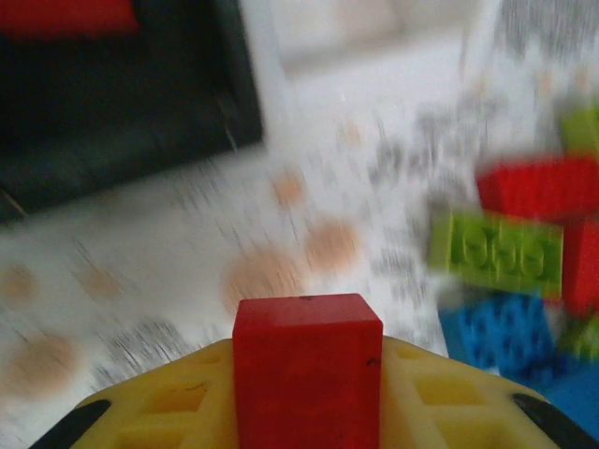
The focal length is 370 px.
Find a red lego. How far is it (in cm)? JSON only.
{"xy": [306, 351], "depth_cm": 7.4}
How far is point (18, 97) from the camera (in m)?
0.18
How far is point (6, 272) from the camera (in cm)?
17.0
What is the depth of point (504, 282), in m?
0.18
